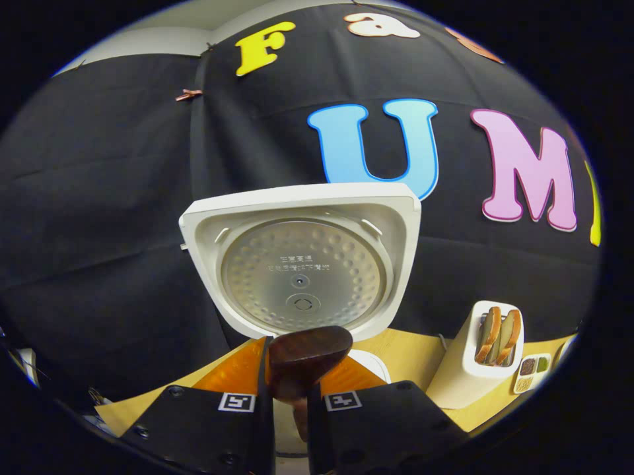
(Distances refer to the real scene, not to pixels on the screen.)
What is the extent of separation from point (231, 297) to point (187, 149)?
2.445ft

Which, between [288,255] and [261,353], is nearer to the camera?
[261,353]

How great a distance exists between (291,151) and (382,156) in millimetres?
252

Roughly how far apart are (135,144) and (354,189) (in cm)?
78.6

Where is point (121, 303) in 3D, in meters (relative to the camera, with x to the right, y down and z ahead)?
(-0.671, 0.264, 0.465)

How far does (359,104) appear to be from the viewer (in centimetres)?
42.4

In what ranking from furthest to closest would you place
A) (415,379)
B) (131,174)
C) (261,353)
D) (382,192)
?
(131,174)
(415,379)
(382,192)
(261,353)

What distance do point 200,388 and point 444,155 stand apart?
0.554 meters

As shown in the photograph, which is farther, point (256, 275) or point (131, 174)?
point (131, 174)

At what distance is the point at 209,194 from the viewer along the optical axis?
26.71 inches

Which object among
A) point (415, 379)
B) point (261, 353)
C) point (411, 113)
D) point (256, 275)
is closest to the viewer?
point (261, 353)

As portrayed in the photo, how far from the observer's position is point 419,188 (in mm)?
435

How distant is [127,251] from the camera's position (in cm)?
50.2

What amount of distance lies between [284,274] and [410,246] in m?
0.130

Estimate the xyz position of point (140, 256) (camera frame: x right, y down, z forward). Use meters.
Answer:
(-0.608, 0.075, 0.547)

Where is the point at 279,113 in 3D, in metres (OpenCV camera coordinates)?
(-0.094, -0.418, 0.516)

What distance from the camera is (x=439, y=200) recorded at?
422 millimetres

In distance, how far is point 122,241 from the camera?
0.485 m

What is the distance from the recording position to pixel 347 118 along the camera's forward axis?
1.469 ft

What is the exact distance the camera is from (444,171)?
1.296 feet

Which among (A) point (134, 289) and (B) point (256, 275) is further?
(A) point (134, 289)

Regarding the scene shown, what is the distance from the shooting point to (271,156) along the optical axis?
0.575 metres

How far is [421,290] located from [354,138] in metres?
0.463
